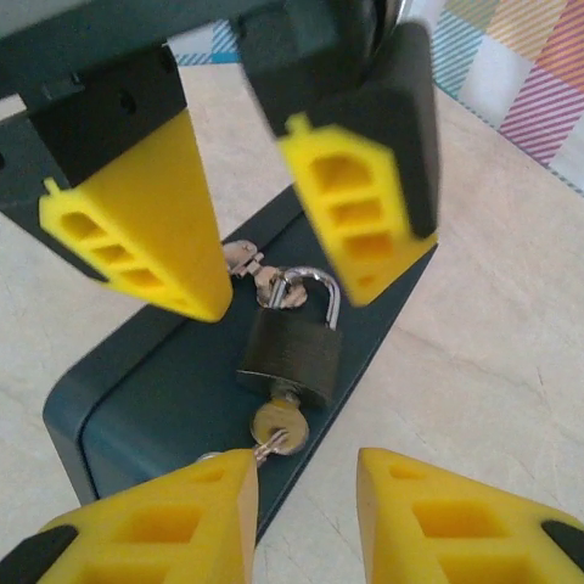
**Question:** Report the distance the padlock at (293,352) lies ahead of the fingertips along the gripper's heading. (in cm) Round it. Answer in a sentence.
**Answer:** The forward offset of the padlock at (293,352) from the gripper's fingertips along the approach axis is 6 cm.

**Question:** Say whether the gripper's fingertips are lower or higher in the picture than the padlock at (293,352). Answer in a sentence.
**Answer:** The gripper's fingertips are lower in the picture.

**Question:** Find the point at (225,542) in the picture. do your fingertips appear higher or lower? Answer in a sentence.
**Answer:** In the picture, the fingertips appear higher than the point at (225,542).

